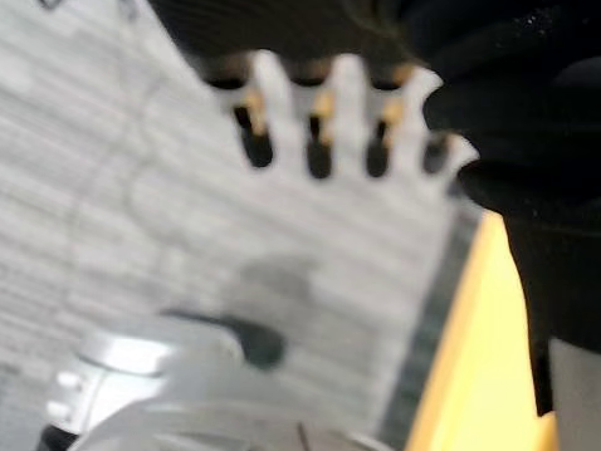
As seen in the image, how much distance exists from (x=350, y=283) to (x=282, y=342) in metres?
0.137

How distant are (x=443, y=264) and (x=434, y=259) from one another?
0.019 metres

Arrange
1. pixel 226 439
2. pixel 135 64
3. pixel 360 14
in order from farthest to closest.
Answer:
pixel 135 64
pixel 226 439
pixel 360 14

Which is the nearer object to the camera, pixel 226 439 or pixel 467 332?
pixel 226 439

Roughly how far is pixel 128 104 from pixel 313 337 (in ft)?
1.340

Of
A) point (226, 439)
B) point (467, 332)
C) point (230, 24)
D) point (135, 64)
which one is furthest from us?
point (135, 64)

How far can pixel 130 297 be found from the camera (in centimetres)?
50.6

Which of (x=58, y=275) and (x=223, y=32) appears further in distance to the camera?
(x=58, y=275)

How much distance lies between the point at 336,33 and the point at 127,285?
492mm

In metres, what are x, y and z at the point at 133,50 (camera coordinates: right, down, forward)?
(-0.221, -0.233, 0.545)

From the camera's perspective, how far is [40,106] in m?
0.504

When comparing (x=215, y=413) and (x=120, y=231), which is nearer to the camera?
(x=215, y=413)

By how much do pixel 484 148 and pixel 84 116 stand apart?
1.841 ft

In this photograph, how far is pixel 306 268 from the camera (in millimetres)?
568

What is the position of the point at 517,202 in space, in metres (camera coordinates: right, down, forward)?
(0.034, -0.004, 0.057)

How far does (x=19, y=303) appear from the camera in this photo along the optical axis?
1.561 ft

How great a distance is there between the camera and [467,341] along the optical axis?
1.425ft

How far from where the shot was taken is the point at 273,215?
566 millimetres

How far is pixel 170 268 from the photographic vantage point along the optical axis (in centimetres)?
52.1

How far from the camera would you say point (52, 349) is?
18.84 inches

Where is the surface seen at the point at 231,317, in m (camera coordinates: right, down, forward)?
(-0.095, 0.129, 0.534)

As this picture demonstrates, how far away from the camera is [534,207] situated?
55 millimetres

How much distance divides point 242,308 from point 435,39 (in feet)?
1.683
